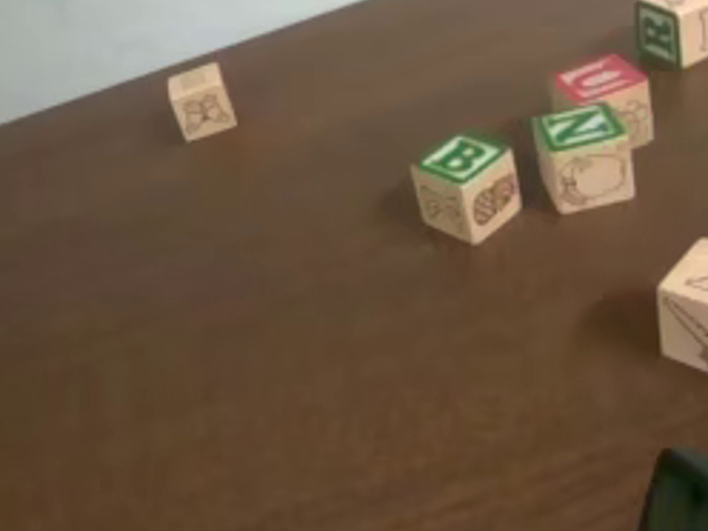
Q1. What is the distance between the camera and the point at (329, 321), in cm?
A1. Approximately 37.4 cm.

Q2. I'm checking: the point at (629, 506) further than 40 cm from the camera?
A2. nope

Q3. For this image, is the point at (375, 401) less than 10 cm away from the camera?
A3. nope

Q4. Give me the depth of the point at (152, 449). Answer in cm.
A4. About 34.0 cm.

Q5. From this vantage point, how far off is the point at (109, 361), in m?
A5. Around 0.385 m.

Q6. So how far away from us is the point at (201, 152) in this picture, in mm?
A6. It's roughly 507 mm from the lens.

